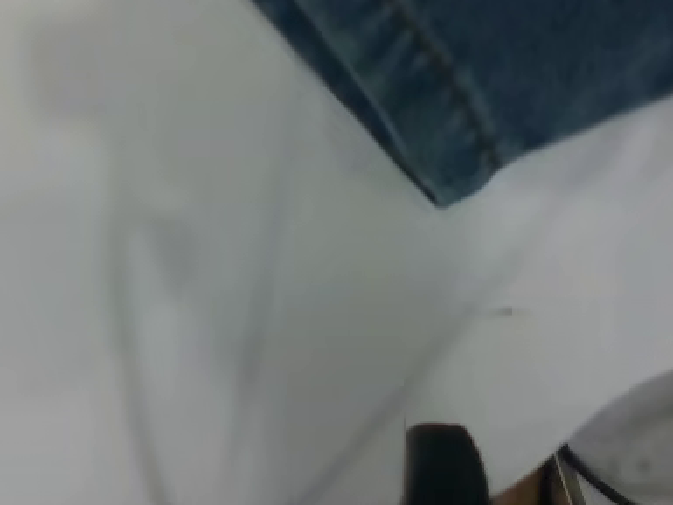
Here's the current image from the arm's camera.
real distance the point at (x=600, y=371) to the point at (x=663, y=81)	0.083 m
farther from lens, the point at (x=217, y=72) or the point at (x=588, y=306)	The point at (x=588, y=306)
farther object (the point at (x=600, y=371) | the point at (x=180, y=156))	The point at (x=600, y=371)
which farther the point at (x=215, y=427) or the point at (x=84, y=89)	The point at (x=215, y=427)
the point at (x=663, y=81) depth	0.237 m
